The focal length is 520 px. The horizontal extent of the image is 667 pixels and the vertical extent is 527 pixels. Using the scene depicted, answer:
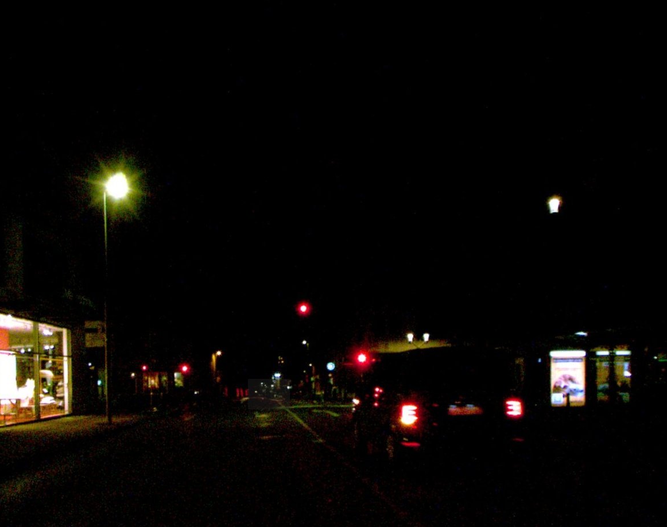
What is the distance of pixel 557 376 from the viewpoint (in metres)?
18.6

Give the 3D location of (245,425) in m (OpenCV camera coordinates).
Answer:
(-3.23, 5.72, 17.75)

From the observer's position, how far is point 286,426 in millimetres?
17312

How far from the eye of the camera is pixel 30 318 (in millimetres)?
16585

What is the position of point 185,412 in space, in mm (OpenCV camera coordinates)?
(-7892, 7656, 25700)

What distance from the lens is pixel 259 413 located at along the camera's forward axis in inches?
956

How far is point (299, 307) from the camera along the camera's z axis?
112 feet

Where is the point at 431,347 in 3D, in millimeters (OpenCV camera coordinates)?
(6778, 6216, 39008)

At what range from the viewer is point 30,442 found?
11.7 metres

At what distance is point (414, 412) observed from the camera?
7316mm

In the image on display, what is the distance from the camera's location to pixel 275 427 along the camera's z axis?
16.9 metres

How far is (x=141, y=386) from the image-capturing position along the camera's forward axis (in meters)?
49.4
